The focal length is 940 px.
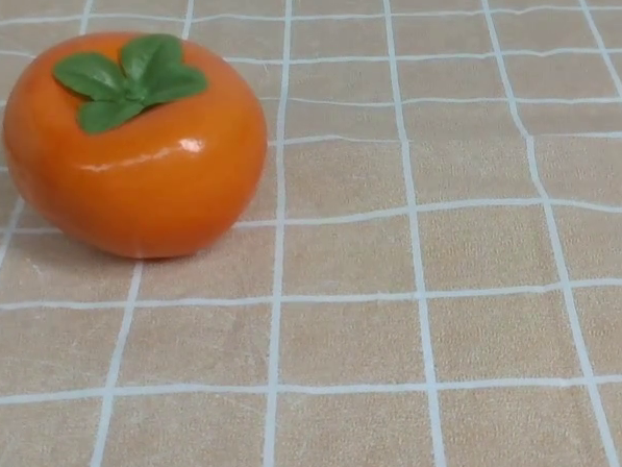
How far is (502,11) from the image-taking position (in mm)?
454

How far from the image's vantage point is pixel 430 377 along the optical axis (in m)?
0.278

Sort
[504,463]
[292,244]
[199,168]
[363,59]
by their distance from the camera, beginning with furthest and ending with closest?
[363,59] → [292,244] → [199,168] → [504,463]

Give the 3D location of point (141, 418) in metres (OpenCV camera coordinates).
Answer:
(-0.049, 0.053, 0.273)

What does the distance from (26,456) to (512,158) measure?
0.204 metres

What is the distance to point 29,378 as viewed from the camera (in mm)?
287

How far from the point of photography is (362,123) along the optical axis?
1.264 ft

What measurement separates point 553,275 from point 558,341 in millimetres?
30

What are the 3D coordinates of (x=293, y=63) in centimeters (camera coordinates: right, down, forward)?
(-0.8, -7.6, 42.5)

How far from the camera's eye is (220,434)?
26.7 centimetres

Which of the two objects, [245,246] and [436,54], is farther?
[436,54]

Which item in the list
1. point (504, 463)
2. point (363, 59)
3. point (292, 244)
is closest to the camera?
point (504, 463)

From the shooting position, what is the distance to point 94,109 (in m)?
0.298

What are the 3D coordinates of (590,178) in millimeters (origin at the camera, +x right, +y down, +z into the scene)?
(104, -20, 349)

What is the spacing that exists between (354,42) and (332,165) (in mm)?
98

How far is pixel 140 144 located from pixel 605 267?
0.514ft

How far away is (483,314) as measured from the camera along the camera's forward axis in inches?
11.74

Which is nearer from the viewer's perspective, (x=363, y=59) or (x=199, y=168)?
(x=199, y=168)

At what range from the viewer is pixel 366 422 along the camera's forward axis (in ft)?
0.876

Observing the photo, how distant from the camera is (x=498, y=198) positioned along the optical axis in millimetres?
342

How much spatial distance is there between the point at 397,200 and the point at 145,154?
9.9 centimetres

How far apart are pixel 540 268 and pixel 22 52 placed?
25.9cm

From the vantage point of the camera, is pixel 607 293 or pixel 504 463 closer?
pixel 504 463
